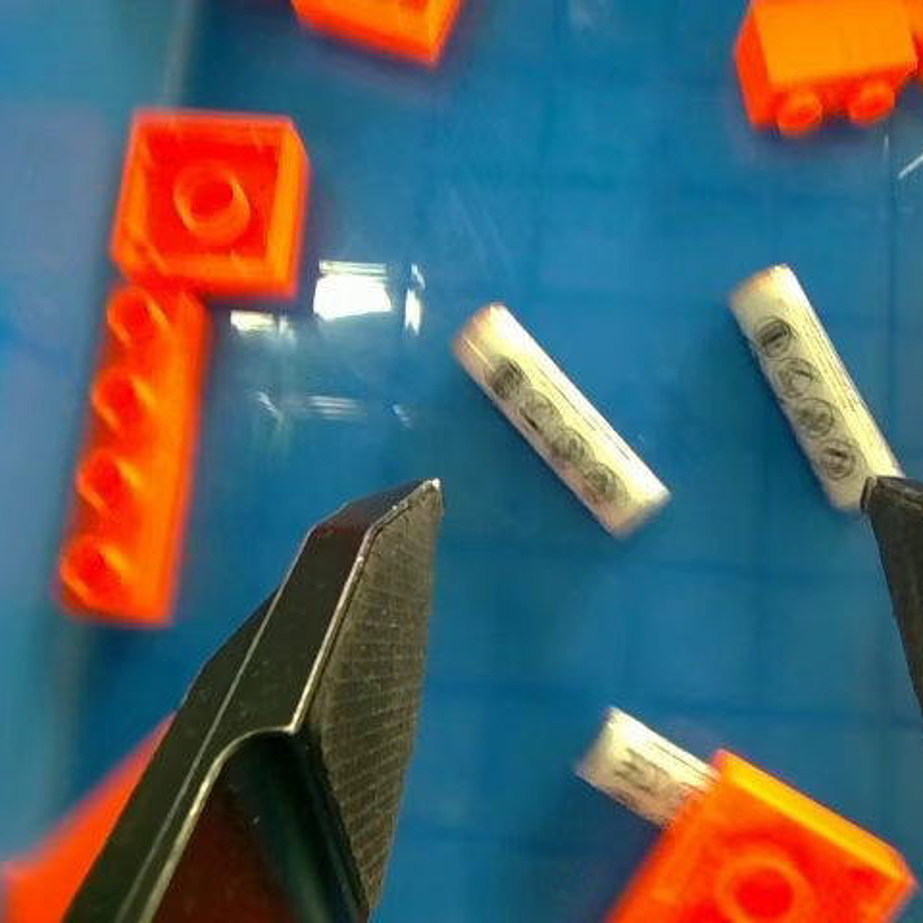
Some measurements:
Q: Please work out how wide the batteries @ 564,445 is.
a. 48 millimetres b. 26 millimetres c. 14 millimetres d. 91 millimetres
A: c. 14 millimetres
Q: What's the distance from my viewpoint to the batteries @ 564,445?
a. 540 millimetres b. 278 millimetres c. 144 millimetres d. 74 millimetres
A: c. 144 millimetres
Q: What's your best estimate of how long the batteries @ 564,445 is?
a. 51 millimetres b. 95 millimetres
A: a. 51 millimetres
